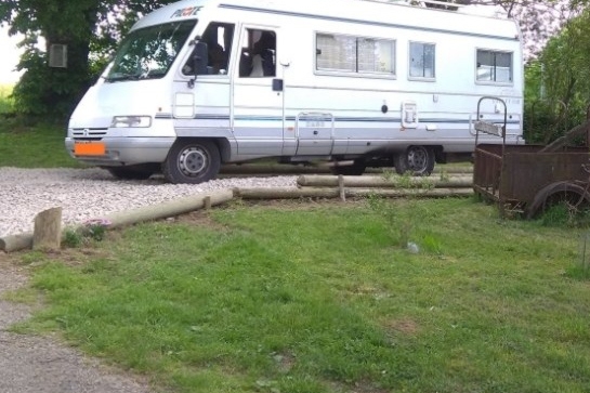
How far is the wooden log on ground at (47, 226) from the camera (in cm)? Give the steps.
Edge pixels: (49, 208), (46, 251)
Actual size ≈ 39.2 cm
Size in the image = √((49 − 46)² + (251 − 208)²) = 43 px
Focal length ≈ 880 px
Distance from the camera = focal length × actual size ÷ size in the image = 880 × 39.2 ÷ 43 = 802.2 cm
